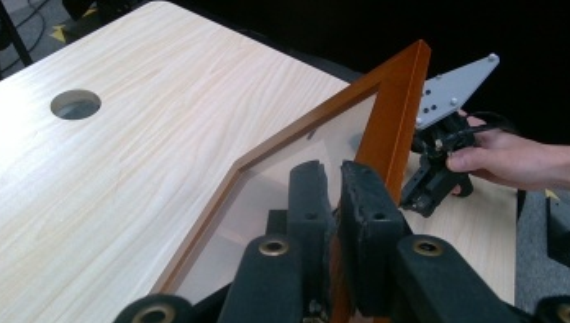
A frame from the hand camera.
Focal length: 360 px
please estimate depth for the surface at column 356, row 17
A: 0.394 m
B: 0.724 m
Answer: B: 0.724 m
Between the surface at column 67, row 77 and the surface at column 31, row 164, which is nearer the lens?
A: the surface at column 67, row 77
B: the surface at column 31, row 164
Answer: B: the surface at column 31, row 164
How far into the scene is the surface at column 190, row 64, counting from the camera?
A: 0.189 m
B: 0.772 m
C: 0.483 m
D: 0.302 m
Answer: C: 0.483 m
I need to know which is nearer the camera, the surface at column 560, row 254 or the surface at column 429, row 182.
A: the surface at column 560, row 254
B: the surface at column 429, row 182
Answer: B: the surface at column 429, row 182
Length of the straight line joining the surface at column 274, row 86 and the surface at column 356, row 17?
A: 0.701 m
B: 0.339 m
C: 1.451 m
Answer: B: 0.339 m
